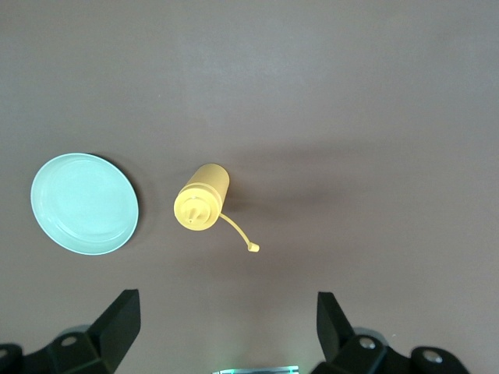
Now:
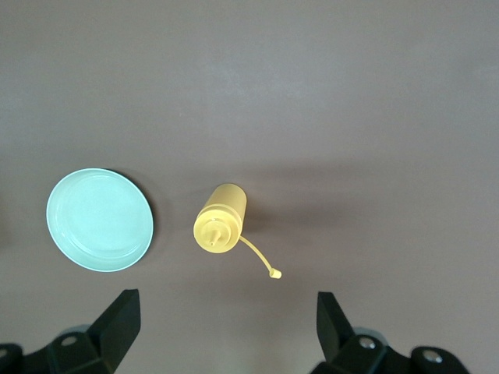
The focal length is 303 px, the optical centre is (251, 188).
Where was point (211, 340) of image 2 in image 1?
[202, 316]
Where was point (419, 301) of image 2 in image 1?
[400, 271]
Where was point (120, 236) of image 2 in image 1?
[106, 219]
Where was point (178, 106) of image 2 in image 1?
[156, 87]
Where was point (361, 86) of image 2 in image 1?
[339, 61]
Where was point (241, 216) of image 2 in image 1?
[221, 195]
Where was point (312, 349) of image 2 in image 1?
[300, 321]
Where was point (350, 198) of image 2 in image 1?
[331, 174]
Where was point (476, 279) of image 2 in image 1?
[455, 248]
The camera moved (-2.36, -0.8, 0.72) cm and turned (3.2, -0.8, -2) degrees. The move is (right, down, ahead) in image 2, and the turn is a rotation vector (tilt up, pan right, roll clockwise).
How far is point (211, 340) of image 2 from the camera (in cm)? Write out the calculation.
Match in image 1: (202, 316)
Lens distortion: small
Corrected for the turn = (202, 316) rotated by (-3.2, 0.8, 2) degrees = (200, 334)
Shift in x = 200 − 211 = -11 px
Pixels from centre = 200 − 251 = -51 px
Depth = (focal length × move right − pixels from centre × move ahead) / shift = (303 × (-2.36) − (-51) × 0.72) / (-11) = (-715.08 − (-36.72)) / (-11) = -678.36 / (-11) = 61.7 cm
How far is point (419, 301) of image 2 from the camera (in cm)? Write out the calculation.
Match in image 1: (400, 271)
Lens distortion: small
Corrected for the turn = (400, 271) rotated by (-3.2, 0.8, 2) degrees = (405, 296)
Shift in x = 405 − 419 = -14 px
Pixels from centre = 405 − 251 = 154 px
Depth = (focal length × move right − pixels from centre × move ahead) / shift = (303 × (-2.36) − 154 × 0.72) / (-14) = (-715.08 − 110.88) / (-14) = -825.96 / (-14) = 59.0 cm
